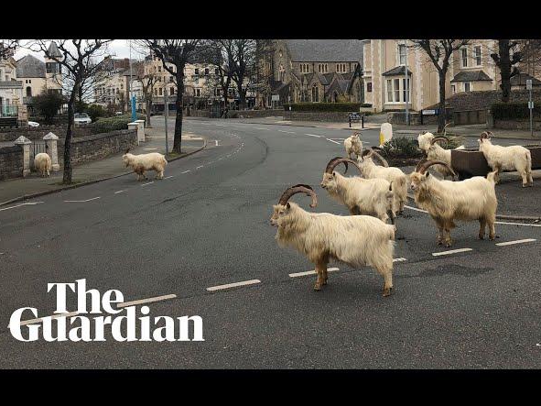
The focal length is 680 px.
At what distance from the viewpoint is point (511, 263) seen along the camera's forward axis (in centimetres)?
1148

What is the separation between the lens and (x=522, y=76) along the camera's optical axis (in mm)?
69496

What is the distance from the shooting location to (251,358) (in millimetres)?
7451

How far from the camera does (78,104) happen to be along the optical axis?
7578 cm

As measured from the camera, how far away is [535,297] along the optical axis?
376 inches

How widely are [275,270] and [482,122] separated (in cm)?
4911

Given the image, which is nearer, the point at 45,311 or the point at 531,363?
the point at 531,363

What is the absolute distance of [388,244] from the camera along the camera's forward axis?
31.9 feet

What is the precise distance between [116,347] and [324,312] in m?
2.80

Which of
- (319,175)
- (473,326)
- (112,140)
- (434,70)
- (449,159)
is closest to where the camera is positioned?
(473,326)

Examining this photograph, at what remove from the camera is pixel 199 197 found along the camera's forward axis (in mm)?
21561

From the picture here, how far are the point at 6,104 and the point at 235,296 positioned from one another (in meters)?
76.3

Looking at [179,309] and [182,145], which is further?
[182,145]

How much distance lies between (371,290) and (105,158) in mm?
32365

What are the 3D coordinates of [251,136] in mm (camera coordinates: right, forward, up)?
(-1610, 56960, 5600)

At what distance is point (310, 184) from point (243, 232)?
8341 mm

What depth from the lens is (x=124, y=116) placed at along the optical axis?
71.7m

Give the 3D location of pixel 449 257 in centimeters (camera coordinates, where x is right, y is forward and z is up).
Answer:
(320, 1211, -96)

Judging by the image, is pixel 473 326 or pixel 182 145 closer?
pixel 473 326

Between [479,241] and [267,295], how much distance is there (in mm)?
5243

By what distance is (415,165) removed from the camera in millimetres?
26266

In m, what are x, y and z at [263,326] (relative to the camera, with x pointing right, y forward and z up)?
(-0.09, 8.61, -1.57)

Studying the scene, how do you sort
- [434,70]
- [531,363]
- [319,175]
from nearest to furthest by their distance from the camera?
[531,363] → [319,175] → [434,70]
